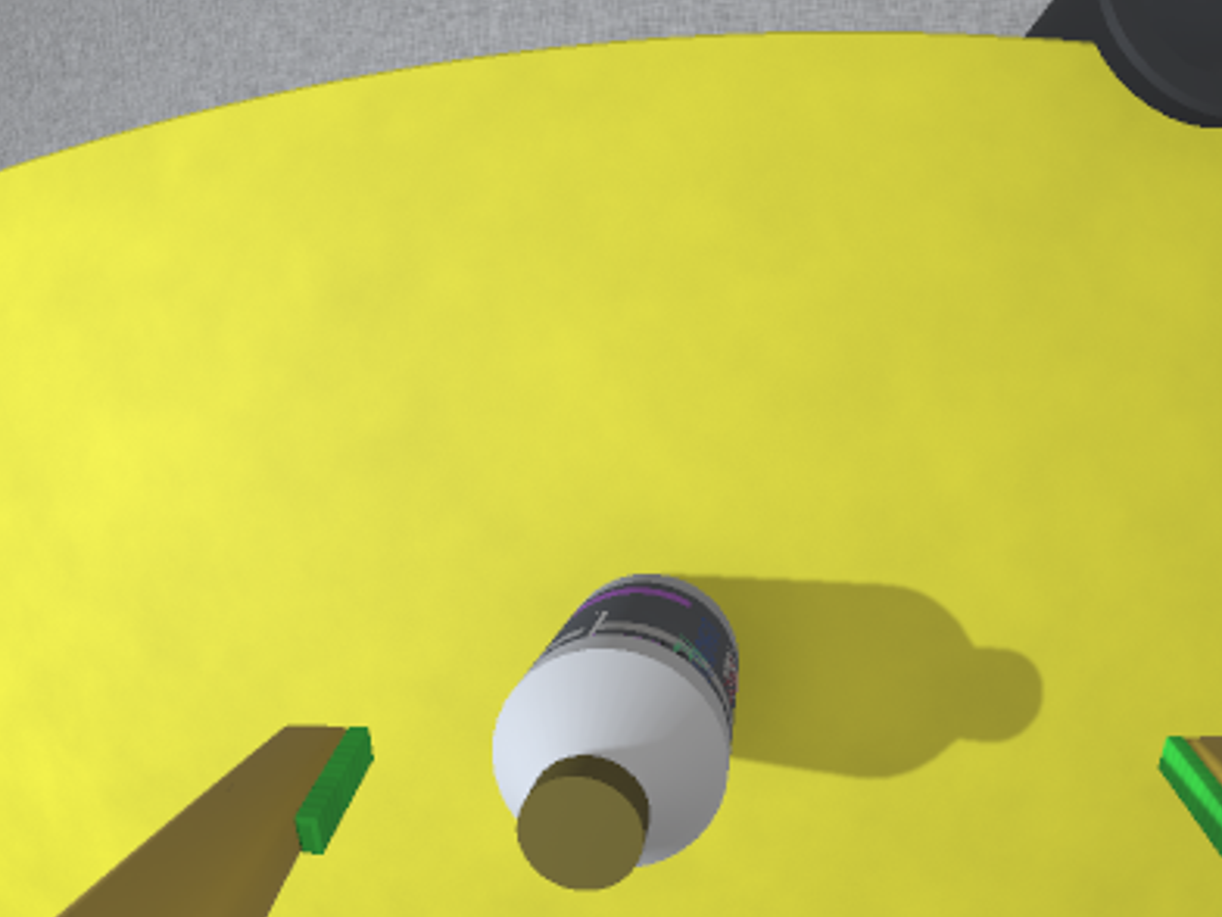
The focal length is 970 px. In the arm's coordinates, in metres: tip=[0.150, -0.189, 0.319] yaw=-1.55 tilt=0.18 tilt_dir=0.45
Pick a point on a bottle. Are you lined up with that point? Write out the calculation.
Bottle: at (621, 731)
Spot straight below the gripper: (769, 485)
Error right in the picture ≈ -0.035 m
Error up in the picture ≈ -0.048 m
Picture right, in the arm's axes = (cos(yaw), sin(yaw)) = (cos(-1.55), sin(-1.55)) = (0.021, -1.000)
Picture up, in the arm's axes = (-sin(yaw), cos(yaw)) = (1.000, 0.021)
Move = error right * picture right + error up * picture up = -0.035 * (0.021, -1.000) + (-0.048) * (1.000, 0.021) = (-0.049, 0.034) m
Target = tip + move = (0.150, -0.189) + (-0.049, 0.034) = (0.101, -0.155) m
Length of the move = sqrt((-0.049)^2 + 0.034^2) = 0.060 m
Lined up (within 0.02 m)? 0.060 >= 0.02, so no
